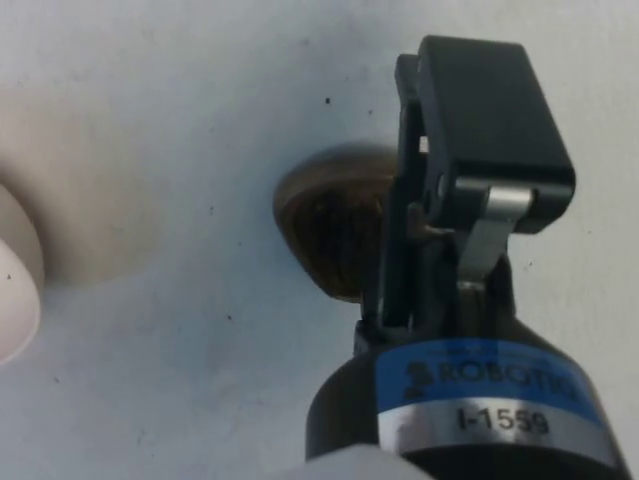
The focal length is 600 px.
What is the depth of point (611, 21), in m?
0.256
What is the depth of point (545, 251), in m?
0.341
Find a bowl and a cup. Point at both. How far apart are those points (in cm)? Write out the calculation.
Bowl: at (18, 290), depth ≈ 31.8 cm
Cup: at (329, 225), depth ≈ 30.9 cm
Difference across the image ≈ 16.5 cm
Depth difference = 31.8 − 30.9 = 0.9 cm
Straight-line distance = √(difference across the image² + depth difference²) = √(16.5² + 0.9²) = 16.5 cm
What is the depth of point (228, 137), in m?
0.284
